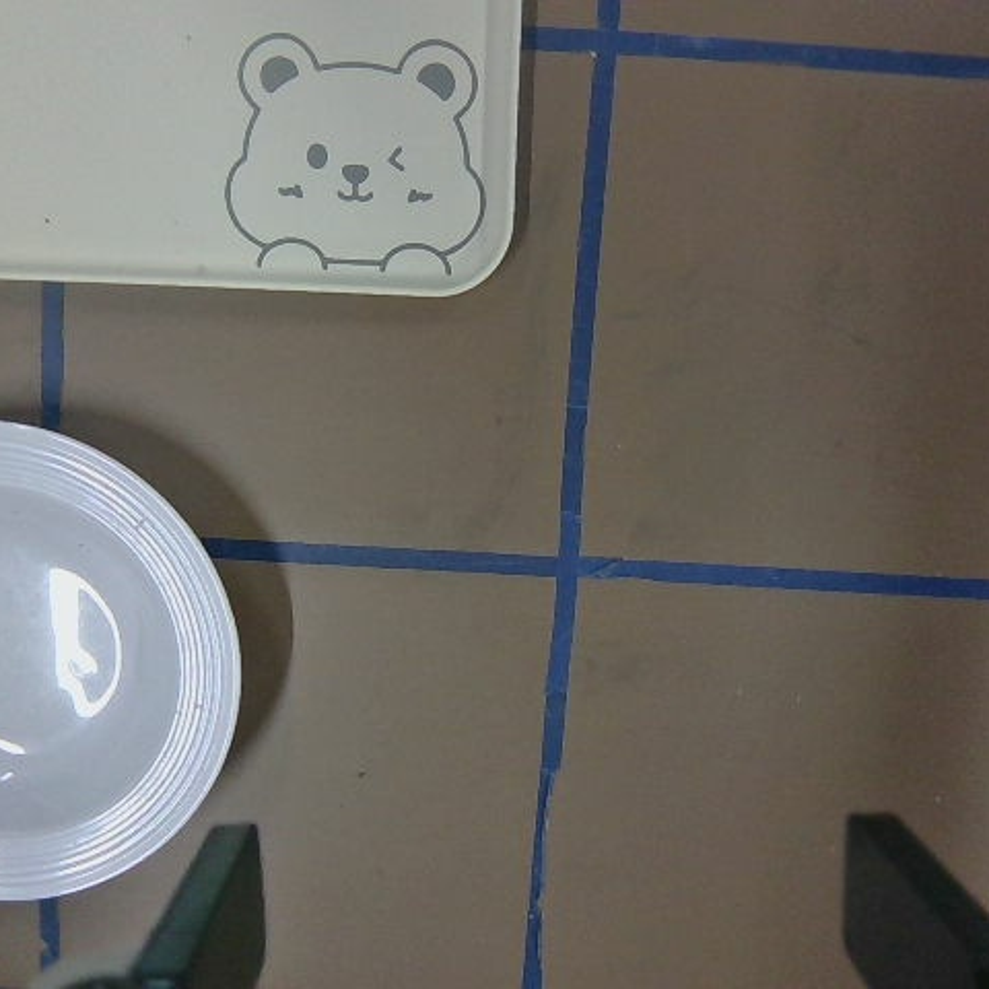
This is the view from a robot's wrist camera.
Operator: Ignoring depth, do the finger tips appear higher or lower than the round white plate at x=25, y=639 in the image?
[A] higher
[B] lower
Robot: B
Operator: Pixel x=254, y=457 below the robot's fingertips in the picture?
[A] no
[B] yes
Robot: A
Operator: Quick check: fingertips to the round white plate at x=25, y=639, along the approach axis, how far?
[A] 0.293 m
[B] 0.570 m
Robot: A
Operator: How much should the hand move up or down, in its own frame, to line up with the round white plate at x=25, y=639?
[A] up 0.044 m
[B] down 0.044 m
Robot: B
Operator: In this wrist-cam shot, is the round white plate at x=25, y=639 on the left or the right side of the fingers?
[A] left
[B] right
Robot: A
